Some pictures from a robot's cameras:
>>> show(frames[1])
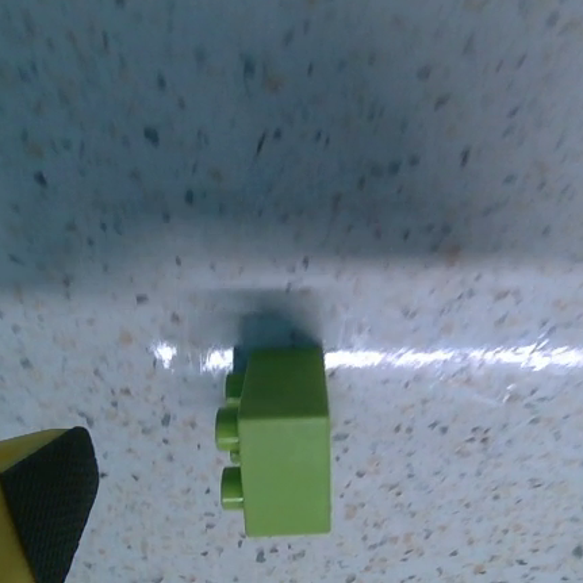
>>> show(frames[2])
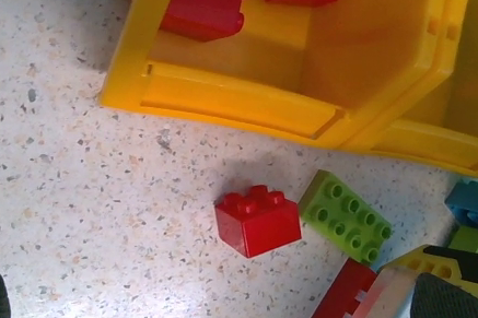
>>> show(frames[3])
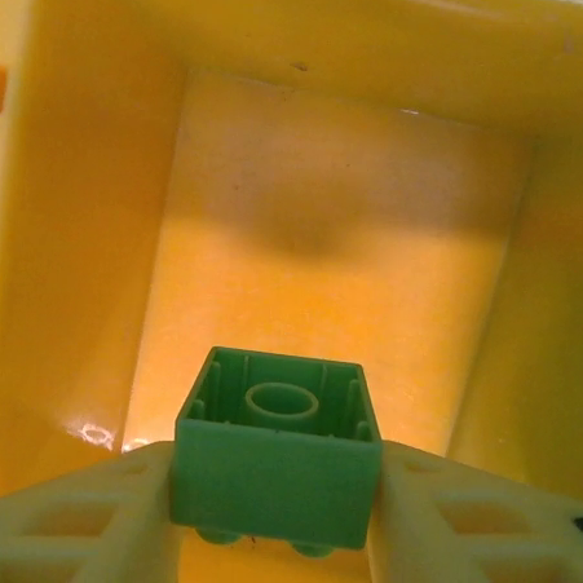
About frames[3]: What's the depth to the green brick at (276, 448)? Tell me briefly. About 7.8cm from the camera.
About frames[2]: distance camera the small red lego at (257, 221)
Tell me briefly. Roughly 20.3cm from the viewpoint.
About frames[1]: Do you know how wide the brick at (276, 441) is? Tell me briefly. Approximately 2.4cm.
